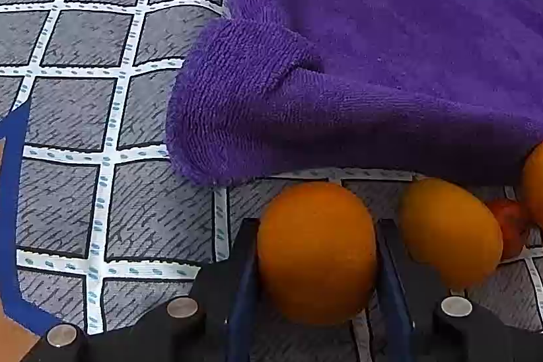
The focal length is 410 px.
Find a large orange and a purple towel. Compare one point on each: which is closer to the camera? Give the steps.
Large orange: at (315, 230), depth: about 9.6 cm
Purple towel: at (392, 33), depth: about 20.3 cm
Depths: 9.6 < 20.3
Closer: large orange
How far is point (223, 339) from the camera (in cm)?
6.9
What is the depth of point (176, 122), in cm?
11.5
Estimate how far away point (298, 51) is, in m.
0.122
